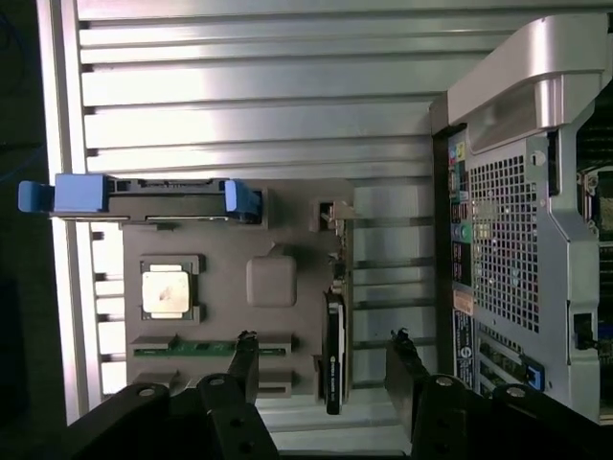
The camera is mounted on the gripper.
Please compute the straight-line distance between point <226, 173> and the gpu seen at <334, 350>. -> Approximately 19.1 cm.
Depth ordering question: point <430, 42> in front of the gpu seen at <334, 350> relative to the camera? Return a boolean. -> False
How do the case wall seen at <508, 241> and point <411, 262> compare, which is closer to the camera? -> The case wall seen at <508, 241>.
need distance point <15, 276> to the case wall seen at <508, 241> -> Approximately 146.1 cm.
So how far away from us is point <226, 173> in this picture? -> Approximately 36.1 cm.
